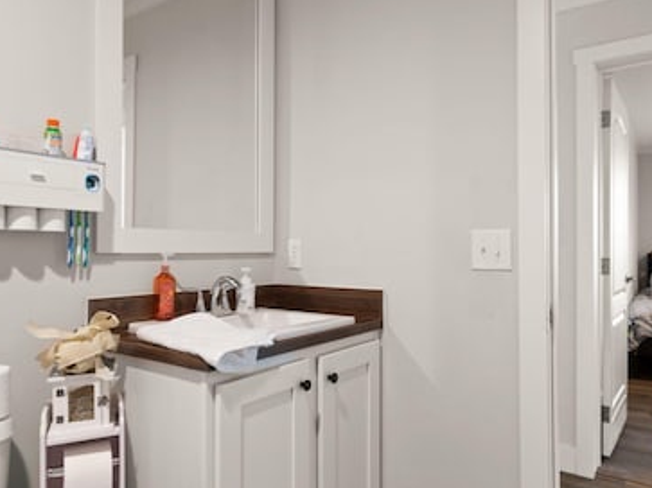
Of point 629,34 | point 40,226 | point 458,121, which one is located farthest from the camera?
point 629,34

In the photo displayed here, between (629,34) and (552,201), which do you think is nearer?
(552,201)

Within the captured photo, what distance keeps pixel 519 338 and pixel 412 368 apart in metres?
0.38

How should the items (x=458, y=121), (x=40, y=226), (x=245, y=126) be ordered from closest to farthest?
(x=40, y=226), (x=458, y=121), (x=245, y=126)

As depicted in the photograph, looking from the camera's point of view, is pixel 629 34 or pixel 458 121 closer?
pixel 458 121

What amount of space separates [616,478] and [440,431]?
142 centimetres

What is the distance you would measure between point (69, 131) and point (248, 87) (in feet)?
2.34

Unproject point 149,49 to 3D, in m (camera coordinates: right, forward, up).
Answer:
(-0.54, 1.65, 0.60)

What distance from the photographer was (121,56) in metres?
1.52

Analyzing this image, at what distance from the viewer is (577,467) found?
246 centimetres

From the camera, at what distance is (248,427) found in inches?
48.2

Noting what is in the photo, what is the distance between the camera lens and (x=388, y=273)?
1.72m

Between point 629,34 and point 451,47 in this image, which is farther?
point 629,34

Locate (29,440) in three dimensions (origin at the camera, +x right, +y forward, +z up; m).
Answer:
(-0.75, 1.34, -0.50)

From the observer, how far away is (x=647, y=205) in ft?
20.9

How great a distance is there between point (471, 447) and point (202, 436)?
33.4 inches

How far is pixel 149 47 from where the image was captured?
5.40ft

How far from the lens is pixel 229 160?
1.89 metres

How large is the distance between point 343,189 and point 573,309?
1431mm

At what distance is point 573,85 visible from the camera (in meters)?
2.53

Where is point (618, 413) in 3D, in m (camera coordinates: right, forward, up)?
(1.72, 2.89, -1.00)

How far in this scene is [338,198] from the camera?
1837 mm

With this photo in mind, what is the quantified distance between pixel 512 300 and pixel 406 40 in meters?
0.90
